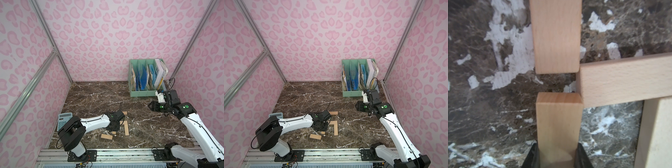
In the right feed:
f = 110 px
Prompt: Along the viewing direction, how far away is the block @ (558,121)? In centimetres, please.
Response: 7.3

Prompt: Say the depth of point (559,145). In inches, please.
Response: 3.1

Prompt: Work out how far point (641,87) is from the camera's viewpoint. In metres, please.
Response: 0.079

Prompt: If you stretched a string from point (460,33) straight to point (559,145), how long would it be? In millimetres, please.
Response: 100

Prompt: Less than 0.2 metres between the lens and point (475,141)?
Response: yes

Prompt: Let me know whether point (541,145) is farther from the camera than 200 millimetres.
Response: no

